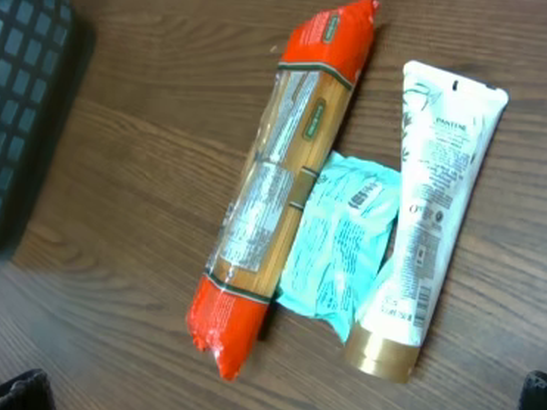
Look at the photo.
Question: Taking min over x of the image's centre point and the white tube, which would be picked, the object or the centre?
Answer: The centre

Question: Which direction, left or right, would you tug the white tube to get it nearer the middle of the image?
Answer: Left

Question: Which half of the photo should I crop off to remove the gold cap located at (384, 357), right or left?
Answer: Right

